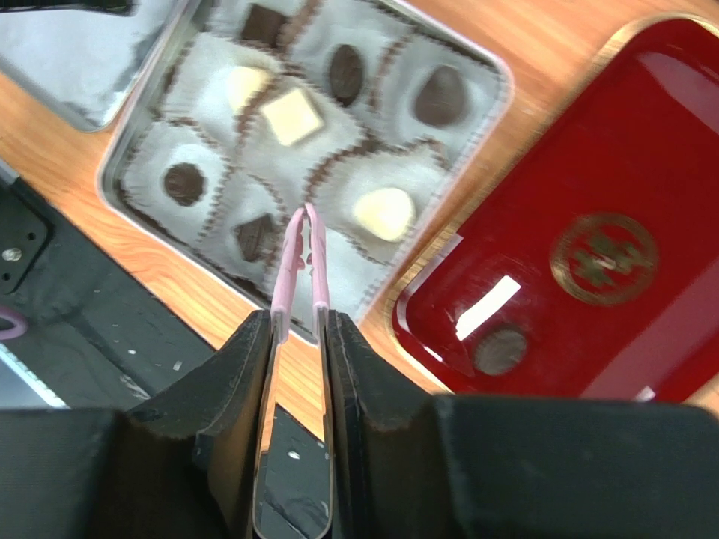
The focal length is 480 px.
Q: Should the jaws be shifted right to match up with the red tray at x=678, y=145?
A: Yes.
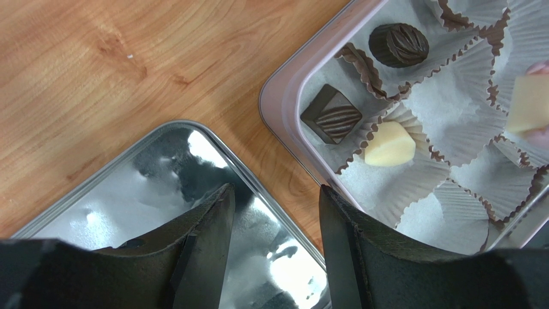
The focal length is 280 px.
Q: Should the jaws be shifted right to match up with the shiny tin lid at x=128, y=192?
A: No.
